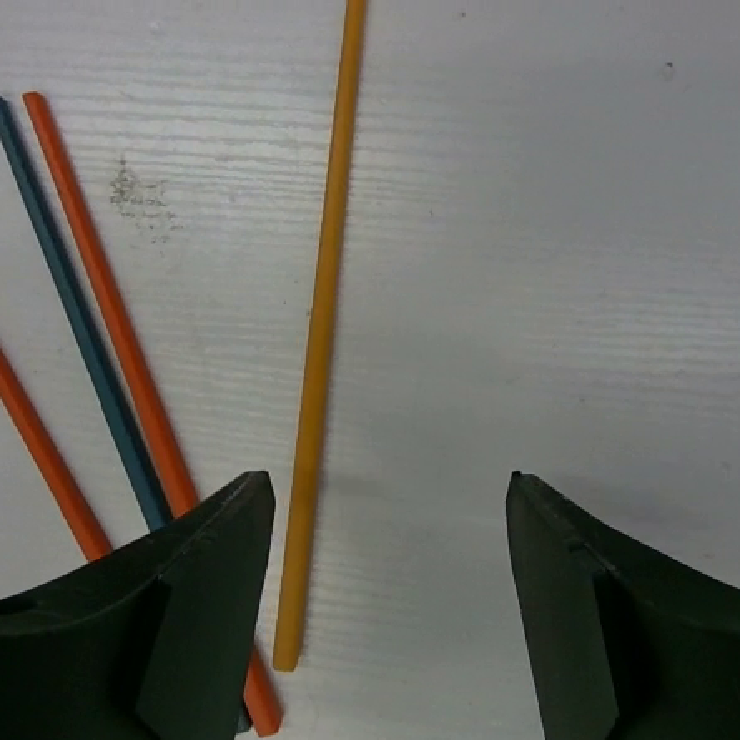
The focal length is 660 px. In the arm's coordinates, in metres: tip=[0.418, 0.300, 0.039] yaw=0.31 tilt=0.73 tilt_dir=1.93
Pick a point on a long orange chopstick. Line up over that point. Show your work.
Long orange chopstick: pixel (261, 699)
Going straight down, the gripper lands at: (393, 458)
Error right in the image ≈ -0.039 m
Error up in the image ≈ -0.072 m
Image right, in the arm's axes = (cos(yaw), sin(yaw)) = (cos(0.31), sin(0.31)) = (0.952, 0.305)
Image up, in the arm's axes = (-sin(yaw), cos(yaw)) = (-0.305, 0.952)
Move = error right × image right + error up × image up = -0.039 × (0.952, 0.305) + (-0.072) × (-0.305, 0.952) = (-0.015, -0.080) m
New position = tip + move = (0.418, 0.300) + (-0.015, -0.080) = (0.403, 0.220) m
Length of the move = √((-0.015)² + (-0.080)²) = 0.081 m
Lined up to begin with (within 0.02 m)? 0.081 ≥ 0.02, so no
